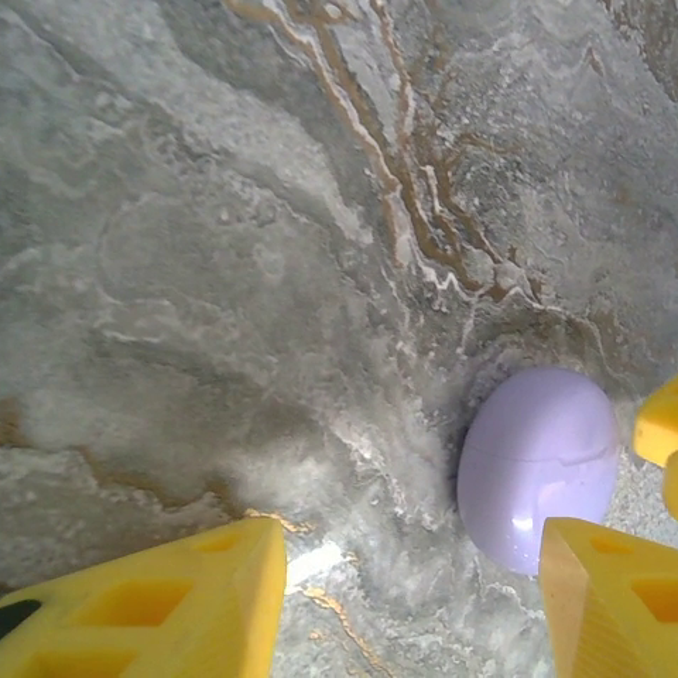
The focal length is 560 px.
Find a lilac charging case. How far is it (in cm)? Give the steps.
Position in the image: (540, 448)
Opposite edges: (515, 570), (560, 369)
Span in pixels = √((560 − 515)² + (570 − 369)²) = 206 px
Actual span ≈ 4.6 cm
Distance from the camera = focal length × actual span / span in pixels = 560 × 4.6 / 206 = 12.5 cm
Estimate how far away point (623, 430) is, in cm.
18.5
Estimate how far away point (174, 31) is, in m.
0.08
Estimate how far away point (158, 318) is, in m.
0.08
